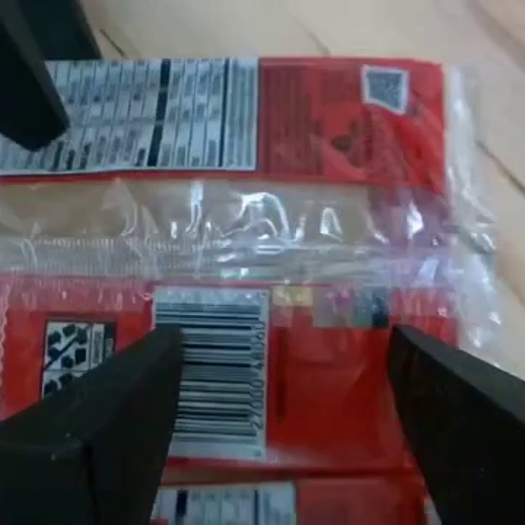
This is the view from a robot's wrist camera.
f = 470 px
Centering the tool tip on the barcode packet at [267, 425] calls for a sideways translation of 4 mm left.
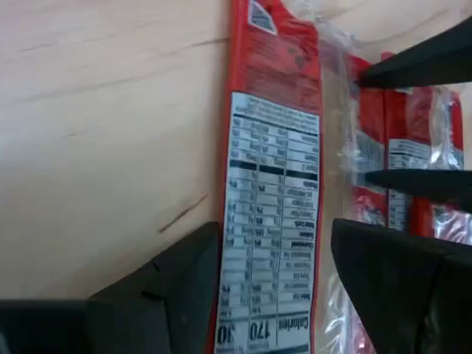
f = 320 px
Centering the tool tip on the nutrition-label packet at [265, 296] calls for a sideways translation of 2 mm left.
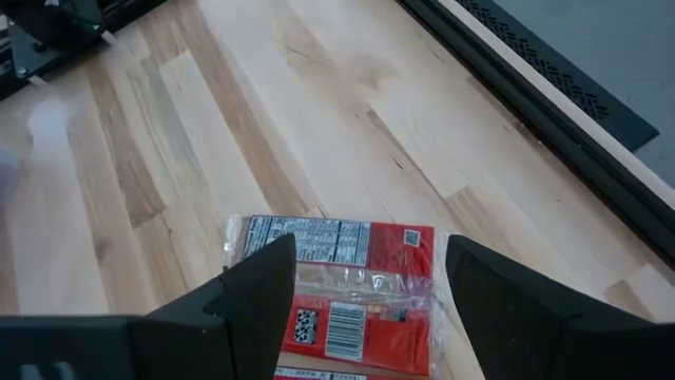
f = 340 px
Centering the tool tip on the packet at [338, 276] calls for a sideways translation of 12 mm left.
